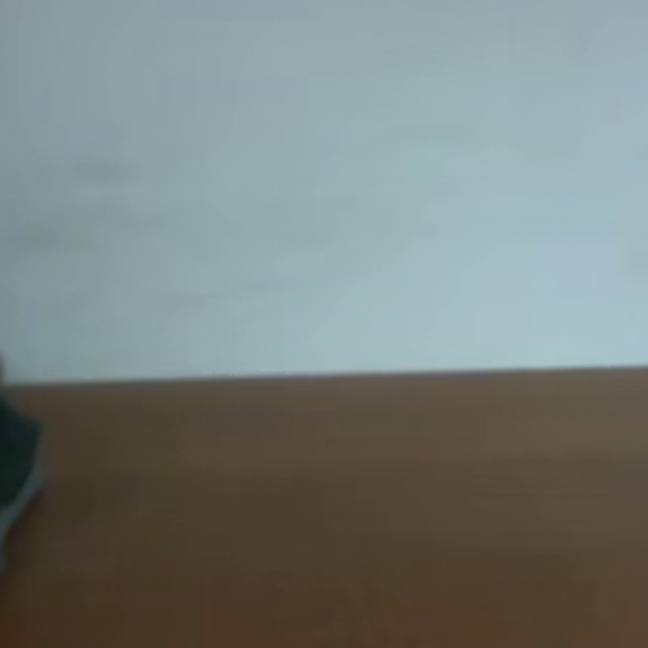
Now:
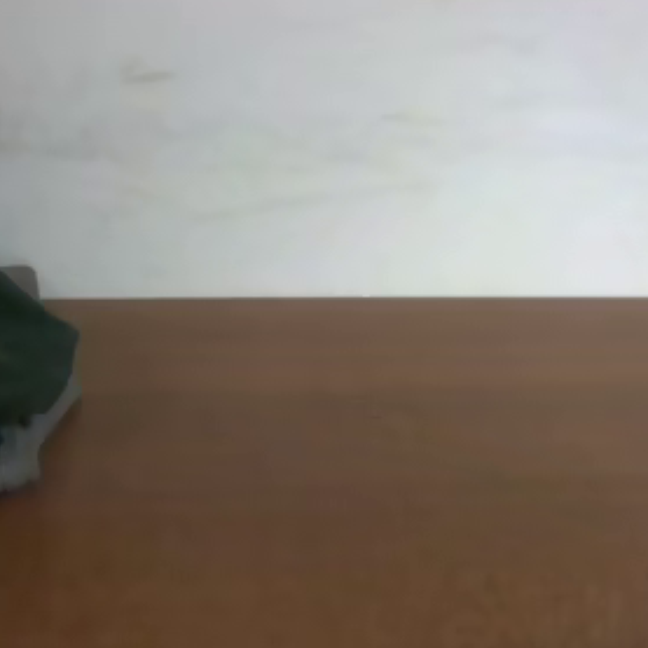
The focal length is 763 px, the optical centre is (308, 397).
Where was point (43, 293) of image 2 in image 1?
[8, 378]
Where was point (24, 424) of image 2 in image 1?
out of view
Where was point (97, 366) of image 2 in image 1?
[58, 451]
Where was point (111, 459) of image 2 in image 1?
[73, 547]
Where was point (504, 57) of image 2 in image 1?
[443, 149]
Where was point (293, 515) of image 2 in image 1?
[253, 598]
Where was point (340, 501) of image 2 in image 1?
[298, 582]
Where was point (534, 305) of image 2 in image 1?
[483, 377]
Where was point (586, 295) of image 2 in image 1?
[532, 366]
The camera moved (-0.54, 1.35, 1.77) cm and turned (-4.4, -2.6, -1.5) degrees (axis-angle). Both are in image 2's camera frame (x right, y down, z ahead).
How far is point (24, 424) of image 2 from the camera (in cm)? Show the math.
Same point in image 1: out of view, so can't triangulate
Depth ≈ 39.9 cm
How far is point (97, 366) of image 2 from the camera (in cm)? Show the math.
Same point in image 1: (58, 451)
Lens distortion: small
With the camera's turn undone = (58, 451) rotated by (4.4, 2.6, 1.5) degrees = (96, 386)
Shift in y = 386 − 366 = 20 px
Pixels from centre = 386 − 397 = -11 px
Depth = (focal length × move down − pixels from centre × move ahead) ÷ shift = (763 × 1.35 − (-11) × 1.77) ÷ 20 = (1030.05 − (-19.47)) ÷ 20 = 1049.52 ÷ 20 = 52.5 cm
